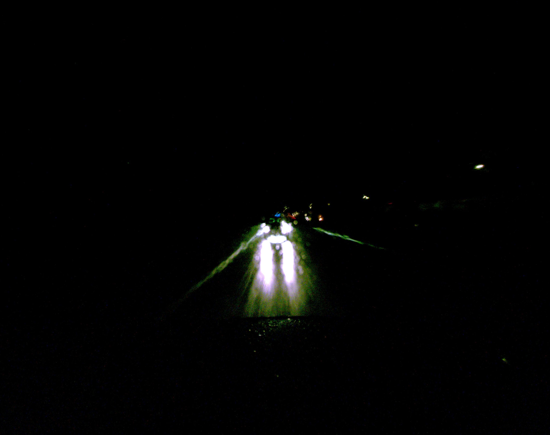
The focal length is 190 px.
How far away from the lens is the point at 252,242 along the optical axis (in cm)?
1294

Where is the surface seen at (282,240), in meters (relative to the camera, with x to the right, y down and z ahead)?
(0.40, 1.37, 12.94)

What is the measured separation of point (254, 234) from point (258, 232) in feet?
8.03

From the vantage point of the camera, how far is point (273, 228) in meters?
12.9

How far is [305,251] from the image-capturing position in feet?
30.3

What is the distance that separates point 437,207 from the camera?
20.2 meters

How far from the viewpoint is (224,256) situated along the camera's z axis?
7.68 meters

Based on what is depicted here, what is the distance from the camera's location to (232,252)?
8499mm

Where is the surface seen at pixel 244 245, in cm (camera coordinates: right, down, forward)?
(-180, 146, 1095)

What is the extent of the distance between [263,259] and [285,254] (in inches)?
60.5

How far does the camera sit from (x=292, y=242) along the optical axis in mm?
12527

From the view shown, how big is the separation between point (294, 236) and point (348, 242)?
17.3 feet

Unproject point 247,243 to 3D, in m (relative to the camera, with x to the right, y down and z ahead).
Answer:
(-1.76, 1.46, 12.01)

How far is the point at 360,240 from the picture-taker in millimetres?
11960

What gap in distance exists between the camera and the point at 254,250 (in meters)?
9.80

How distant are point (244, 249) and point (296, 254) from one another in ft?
9.40
